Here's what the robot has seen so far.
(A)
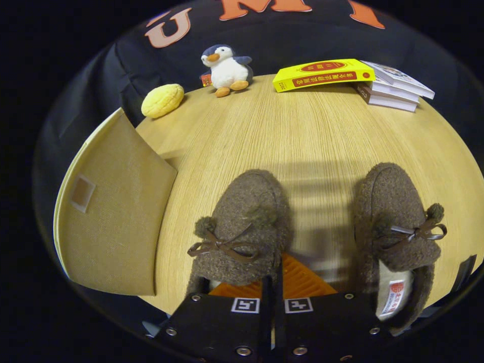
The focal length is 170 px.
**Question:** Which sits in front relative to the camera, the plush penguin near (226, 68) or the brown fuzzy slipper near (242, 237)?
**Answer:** Pretty sure it's the brown fuzzy slipper.

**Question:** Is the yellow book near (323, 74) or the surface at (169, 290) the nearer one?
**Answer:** It looks like the surface at (169, 290) is nearer.

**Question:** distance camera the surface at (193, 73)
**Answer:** It's roughly 64.9 cm from the lens.

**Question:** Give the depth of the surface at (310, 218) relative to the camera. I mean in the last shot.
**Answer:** About 17.1 cm.

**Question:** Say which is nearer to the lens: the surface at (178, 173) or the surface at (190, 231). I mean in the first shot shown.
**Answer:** The surface at (190, 231), I think.

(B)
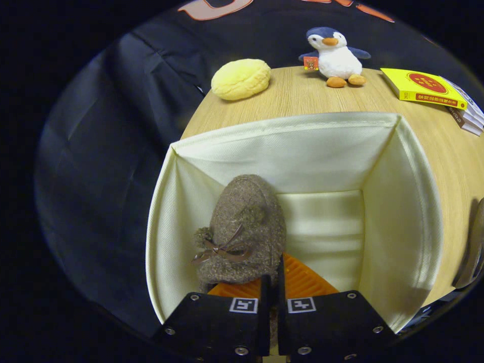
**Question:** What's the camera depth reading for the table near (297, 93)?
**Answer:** About 34.4 cm.

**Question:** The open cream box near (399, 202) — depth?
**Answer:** Depth: 8.4 cm.

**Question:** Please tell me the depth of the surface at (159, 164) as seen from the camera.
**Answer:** Somewhere near 80.3 cm.

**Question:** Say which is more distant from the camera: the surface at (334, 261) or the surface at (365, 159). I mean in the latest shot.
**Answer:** I'd go with the surface at (334, 261).

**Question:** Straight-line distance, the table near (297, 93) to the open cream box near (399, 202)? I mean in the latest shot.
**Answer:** roughly 37.6 cm

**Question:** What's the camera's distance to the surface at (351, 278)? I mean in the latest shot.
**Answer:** 15.3 cm.

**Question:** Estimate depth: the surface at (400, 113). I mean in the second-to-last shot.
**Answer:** It's roughly 22.1 cm from the lens.

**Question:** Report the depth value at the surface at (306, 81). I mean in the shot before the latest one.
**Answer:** Roughly 30.9 cm.

